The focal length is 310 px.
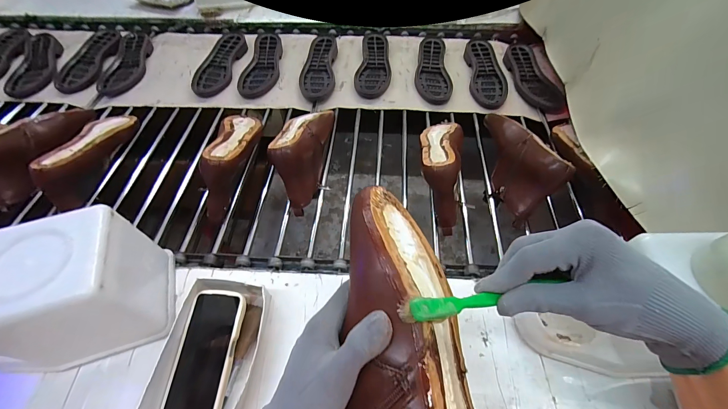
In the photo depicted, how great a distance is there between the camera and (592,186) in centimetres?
57.5

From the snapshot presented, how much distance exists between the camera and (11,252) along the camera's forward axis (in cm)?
35.8

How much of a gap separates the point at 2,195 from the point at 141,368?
1.785 feet

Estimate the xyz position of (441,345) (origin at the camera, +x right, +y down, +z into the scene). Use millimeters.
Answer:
(59, 106, 236)

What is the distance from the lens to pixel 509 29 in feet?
3.285

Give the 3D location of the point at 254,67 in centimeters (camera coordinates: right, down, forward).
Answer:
(-31.5, -39.3, 90.0)

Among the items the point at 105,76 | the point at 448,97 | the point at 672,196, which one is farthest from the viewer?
the point at 105,76

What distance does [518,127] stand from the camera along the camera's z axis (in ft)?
2.124

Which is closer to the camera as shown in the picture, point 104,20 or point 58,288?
point 58,288

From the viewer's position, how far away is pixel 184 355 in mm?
434

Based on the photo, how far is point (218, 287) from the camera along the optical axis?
472 millimetres

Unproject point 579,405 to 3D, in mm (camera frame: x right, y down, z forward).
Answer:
(283, 265, 412)

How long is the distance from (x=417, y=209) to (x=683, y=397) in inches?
25.12

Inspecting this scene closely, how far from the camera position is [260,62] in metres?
0.903

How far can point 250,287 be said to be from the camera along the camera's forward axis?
483 millimetres

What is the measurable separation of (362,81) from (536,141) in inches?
18.52

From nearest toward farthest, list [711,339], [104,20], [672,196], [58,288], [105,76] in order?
[711,339], [58,288], [672,196], [105,76], [104,20]

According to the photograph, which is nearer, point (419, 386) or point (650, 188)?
point (419, 386)

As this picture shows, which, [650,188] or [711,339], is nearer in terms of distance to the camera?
[711,339]

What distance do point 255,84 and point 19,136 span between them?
1.658 feet

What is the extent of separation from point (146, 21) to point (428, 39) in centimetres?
97.8

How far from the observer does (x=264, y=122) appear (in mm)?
798

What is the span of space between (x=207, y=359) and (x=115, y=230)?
0.217 metres
